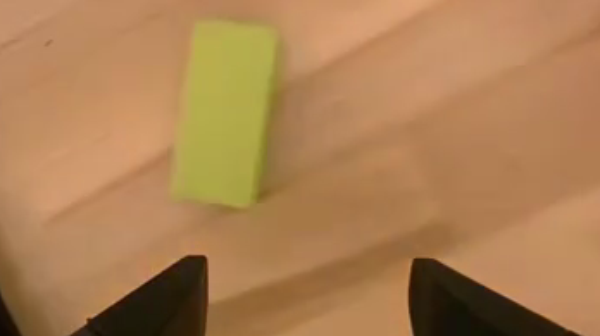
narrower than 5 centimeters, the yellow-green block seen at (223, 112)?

Yes

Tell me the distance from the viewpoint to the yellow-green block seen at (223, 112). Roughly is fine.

I'd say 0.19 meters.

